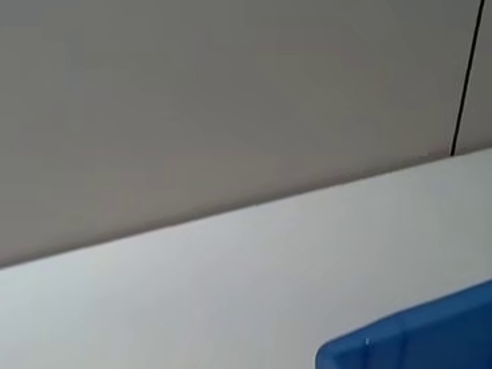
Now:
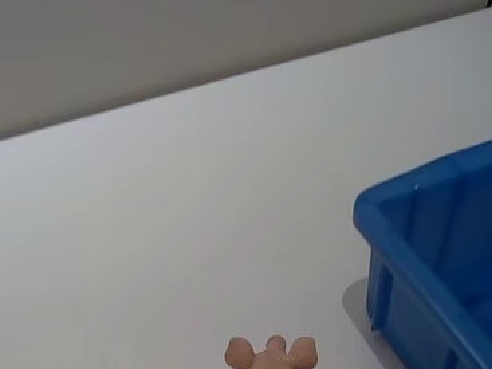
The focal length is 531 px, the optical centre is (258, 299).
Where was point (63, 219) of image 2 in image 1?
[73, 340]
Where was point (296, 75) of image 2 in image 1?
[282, 214]
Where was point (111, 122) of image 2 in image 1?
[120, 251]
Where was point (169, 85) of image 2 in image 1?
[171, 218]
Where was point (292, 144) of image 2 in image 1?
[275, 278]
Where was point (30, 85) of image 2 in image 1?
[52, 218]
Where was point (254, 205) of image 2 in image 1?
[239, 334]
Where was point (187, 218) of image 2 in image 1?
[180, 343]
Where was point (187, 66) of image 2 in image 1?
[187, 203]
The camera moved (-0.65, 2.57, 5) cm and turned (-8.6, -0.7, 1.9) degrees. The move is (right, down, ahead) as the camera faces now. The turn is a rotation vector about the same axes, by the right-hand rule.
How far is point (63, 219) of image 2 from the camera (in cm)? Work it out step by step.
In image 1: (73, 340)
Lens distortion: small
With the camera's turn undone = (73, 340) rotated by (8.6, 0.7, -1.9) degrees = (81, 266)
Disparity in y = 266 - 219 = 47 px
Pixels from centre = 266 - 299 = -33 px
Depth = (focal length · move down - pixels from centre · move ahead) / disparity = (531 · 2.57 - (-33) · 5) / 47 = (1364.67 - (-165)) / 47 = 1529.67 / 47 = 32.5 cm
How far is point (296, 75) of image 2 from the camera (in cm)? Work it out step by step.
In image 1: (282, 214)
Lens distortion: small
With the camera's turn undone = (282, 214) rotated by (8.6, 0.7, -1.9) degrees = (285, 129)
Disparity in y = 129 - 75 = 54 px
Pixels from centre = 129 - 299 = -170 px
Depth = (focal length · move down - pixels from centre · move ahead) / disparity = (531 · 2.57 - (-170) · 5) / 54 = (1364.67 - (-850)) / 54 = 2214.67 / 54 = 41.0 cm
